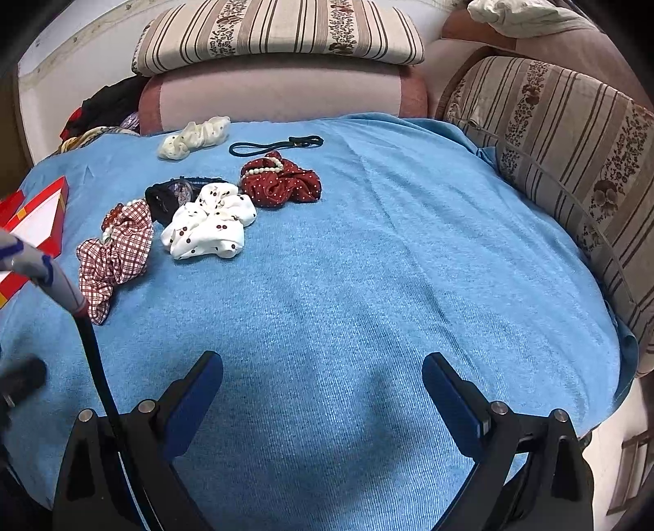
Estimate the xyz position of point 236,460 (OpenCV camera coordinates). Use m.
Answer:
(-0.046, 0.094, 0.100)

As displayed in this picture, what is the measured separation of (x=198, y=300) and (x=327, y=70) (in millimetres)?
601

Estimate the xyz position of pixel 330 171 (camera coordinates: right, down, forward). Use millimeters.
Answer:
(9, -139, 299)

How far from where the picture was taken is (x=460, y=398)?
0.072 m

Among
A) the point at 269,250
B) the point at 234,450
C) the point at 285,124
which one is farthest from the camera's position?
the point at 285,124

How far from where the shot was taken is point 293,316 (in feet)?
0.531

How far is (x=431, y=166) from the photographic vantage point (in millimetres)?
339

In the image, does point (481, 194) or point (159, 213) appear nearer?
point (159, 213)

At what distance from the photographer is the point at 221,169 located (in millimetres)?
289

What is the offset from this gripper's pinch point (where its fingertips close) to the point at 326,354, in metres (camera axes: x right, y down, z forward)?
(0.001, 0.008, 0.016)

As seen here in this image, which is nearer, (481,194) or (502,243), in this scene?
(502,243)

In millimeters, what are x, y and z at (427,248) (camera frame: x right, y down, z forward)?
(95, -30, 214)

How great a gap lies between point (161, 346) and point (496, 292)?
264 millimetres

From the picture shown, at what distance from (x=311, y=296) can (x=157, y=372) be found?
0.117 metres

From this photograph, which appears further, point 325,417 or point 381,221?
point 381,221

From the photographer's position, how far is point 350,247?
20.8 cm

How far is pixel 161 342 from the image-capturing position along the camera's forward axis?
138 mm

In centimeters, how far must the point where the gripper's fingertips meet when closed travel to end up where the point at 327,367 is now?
1.8

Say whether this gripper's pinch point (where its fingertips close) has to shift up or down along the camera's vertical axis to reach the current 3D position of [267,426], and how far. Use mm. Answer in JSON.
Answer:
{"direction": "down", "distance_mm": 41}

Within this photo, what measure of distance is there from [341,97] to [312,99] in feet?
0.242

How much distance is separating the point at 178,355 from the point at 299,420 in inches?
3.36

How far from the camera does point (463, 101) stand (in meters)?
0.446

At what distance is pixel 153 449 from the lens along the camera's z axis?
44 millimetres

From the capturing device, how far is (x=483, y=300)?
0.176 meters

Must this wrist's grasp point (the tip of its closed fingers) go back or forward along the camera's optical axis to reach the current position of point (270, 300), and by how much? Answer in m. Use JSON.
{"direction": "forward", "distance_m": 0.040}

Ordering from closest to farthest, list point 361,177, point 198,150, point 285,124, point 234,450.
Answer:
point 234,450, point 361,177, point 198,150, point 285,124

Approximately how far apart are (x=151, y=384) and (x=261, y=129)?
0.459 m
